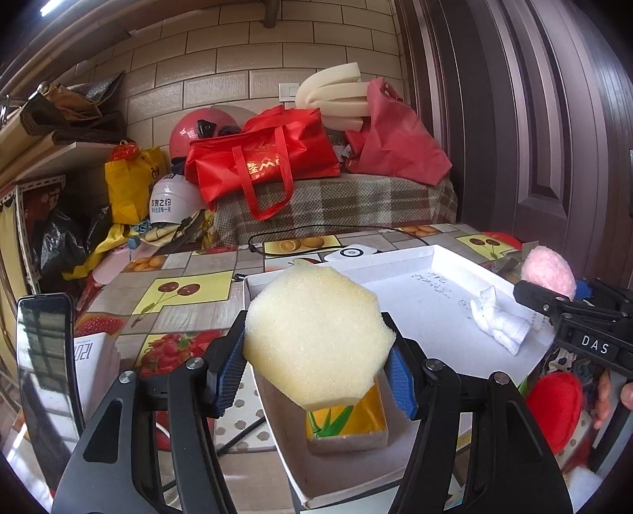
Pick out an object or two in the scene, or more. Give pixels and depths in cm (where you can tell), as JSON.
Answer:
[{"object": "red plush ball", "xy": [558, 411]}, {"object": "yellow tissue pack", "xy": [348, 423], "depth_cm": 11.9}, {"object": "fruit-patterned tablecloth", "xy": [178, 293], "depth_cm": 33.7}, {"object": "pale yellow sponge", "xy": [317, 336], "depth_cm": 9.2}, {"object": "white cloth", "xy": [499, 324], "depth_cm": 18.8}, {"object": "phone", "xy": [40, 356]}]

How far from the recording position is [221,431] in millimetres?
138

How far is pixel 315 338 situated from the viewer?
0.09m

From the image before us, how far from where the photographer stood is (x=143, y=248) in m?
0.58

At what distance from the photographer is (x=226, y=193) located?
558mm

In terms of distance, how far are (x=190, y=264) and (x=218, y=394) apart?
42.5 centimetres

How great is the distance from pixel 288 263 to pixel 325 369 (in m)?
0.34

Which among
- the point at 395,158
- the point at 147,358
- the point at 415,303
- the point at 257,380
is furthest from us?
the point at 395,158

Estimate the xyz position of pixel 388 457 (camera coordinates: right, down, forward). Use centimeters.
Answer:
(4.9, 13.0, 11.4)

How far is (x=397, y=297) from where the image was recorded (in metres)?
0.29

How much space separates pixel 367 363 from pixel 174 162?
778 millimetres

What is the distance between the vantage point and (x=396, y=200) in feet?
2.08

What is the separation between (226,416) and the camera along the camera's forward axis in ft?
0.50

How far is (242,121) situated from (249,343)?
2.565 ft

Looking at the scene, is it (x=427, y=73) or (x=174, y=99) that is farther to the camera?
(x=174, y=99)

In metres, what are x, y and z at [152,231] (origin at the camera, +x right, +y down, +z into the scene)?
(-0.483, -0.080, 0.615)

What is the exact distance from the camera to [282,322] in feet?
0.31

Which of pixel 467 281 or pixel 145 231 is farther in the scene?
pixel 145 231
